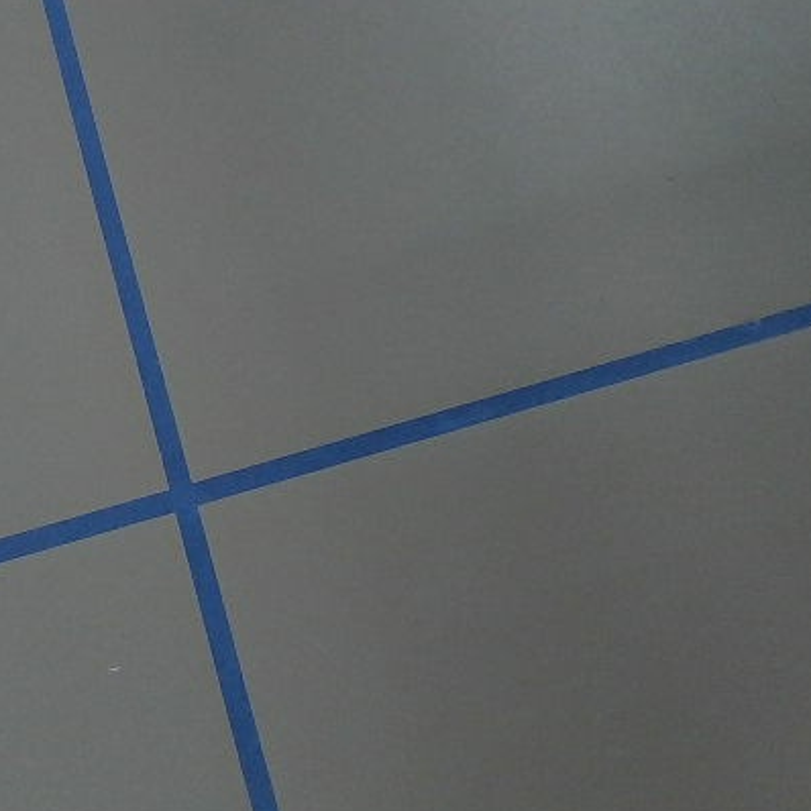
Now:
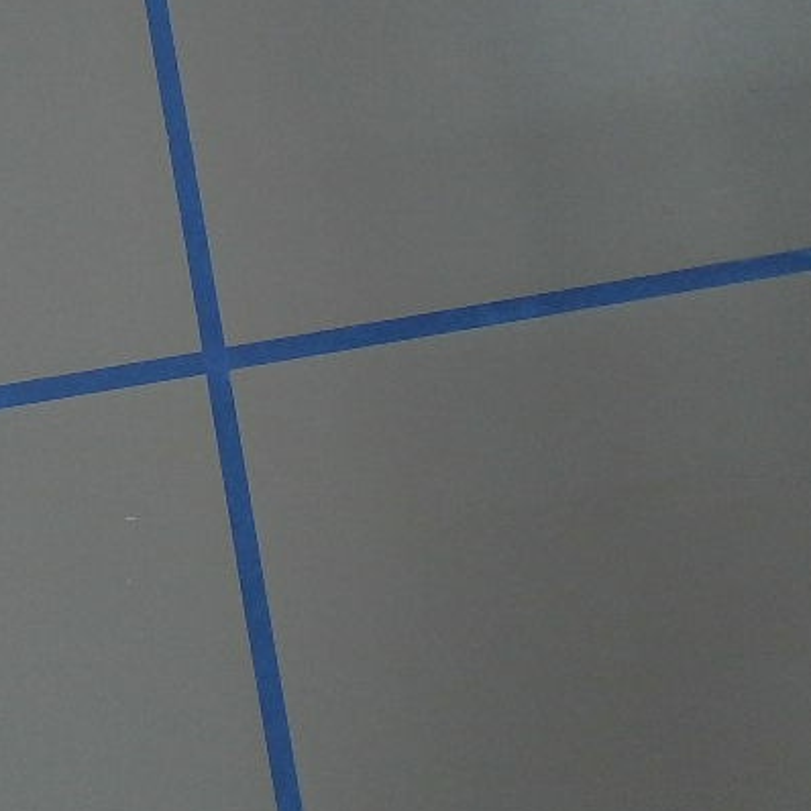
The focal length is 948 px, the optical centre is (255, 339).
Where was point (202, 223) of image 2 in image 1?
[157, 362]
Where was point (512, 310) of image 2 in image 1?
[468, 415]
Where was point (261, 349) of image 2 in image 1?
[227, 480]
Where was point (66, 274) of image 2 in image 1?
[28, 427]
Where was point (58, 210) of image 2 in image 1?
[15, 366]
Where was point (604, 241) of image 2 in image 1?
[548, 337]
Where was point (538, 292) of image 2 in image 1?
[491, 394]
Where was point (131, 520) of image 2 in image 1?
[114, 670]
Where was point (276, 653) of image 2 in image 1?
[273, 792]
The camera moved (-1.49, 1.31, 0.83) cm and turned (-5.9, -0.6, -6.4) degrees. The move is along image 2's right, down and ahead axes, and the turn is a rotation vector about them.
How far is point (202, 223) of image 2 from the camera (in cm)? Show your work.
In image 1: (157, 362)
Lens distortion: small
With the camera's turn undone = (157, 362) rotated by (5.9, 0.6, 6.4) degrees = (170, 254)
Parallax in x = 170 - 202 = -32 px
Pixels from centre = 170 - 255 = -85 px
Depth = (focal length * move right - pixels from centre * move ahead) / parallax = (948 * (-1.49) - (-85) * 0.83) / (-32) = (-1412.52 - (-70.55)) / (-32) = -1341.97 / (-32) = 41.9 cm
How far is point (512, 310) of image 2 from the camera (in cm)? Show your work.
In image 1: (468, 415)
Lens distortion: small
With the camera's turn undone = (468, 415) rotated by (5.9, 0.6, 6.4) degrees = (473, 341)
Parallax in x = 473 - 512 = -39 px
Pixels from centre = 473 - 255 = 218 px
Depth = (focal length * move right - pixels from centre * move ahead) / parallax = (948 * (-1.49) - 218 * 0.83) / (-39) = (-1412.52 - 180.94) / (-39) = -1593.46 / (-39) = 40.9 cm
